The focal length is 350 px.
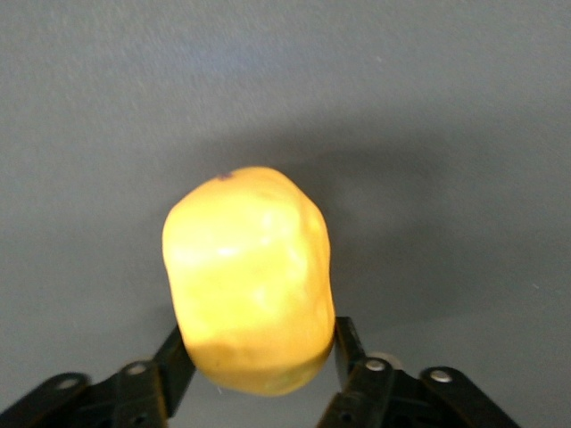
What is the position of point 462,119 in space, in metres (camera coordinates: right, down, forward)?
(0.071, -0.040, 0.139)

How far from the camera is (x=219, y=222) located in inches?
4.31

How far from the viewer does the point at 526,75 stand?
0.443 ft

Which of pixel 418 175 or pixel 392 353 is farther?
pixel 392 353

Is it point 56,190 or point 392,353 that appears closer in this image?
point 56,190

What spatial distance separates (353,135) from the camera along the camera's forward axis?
0.457 feet

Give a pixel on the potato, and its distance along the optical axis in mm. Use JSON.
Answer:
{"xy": [248, 279], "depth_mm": 111}

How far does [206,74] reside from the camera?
130 millimetres

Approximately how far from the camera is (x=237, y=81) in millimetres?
131

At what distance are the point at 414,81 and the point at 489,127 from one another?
0.038 metres

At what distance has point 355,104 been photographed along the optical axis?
13.6 centimetres

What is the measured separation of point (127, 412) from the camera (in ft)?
0.281

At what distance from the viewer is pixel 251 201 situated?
11.1cm

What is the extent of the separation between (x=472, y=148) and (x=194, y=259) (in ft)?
0.391

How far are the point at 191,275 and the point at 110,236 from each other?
59 mm

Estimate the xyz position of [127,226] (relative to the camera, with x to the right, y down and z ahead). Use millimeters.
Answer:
(-68, 3, 146)

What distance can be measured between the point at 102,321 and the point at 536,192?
0.204 m

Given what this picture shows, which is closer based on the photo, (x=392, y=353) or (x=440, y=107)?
(x=440, y=107)
